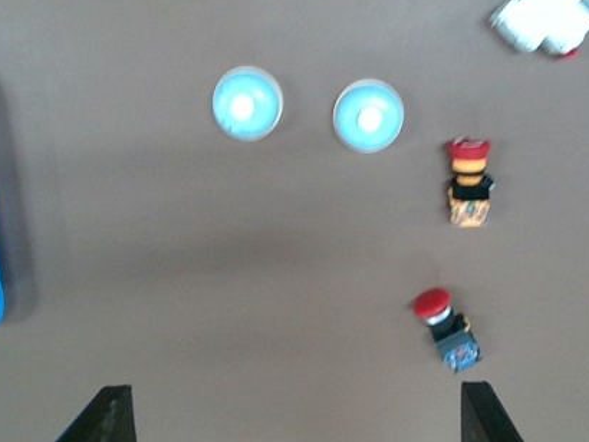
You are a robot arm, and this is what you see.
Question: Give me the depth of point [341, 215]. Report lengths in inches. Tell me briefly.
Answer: The depth is 21.1 inches.

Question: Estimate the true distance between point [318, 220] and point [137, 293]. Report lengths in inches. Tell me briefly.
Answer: Straight line: 7.9 inches.

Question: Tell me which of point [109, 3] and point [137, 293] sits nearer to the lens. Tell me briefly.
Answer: Point [109, 3], it seems.

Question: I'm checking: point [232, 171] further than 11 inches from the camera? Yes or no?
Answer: Yes.

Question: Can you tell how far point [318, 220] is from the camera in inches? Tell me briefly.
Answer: The camera is 21.3 inches from point [318, 220].

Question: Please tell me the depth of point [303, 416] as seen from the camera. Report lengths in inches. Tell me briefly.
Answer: Estimated at 23.7 inches.

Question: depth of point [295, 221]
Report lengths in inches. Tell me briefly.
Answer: It's about 21.4 inches away.

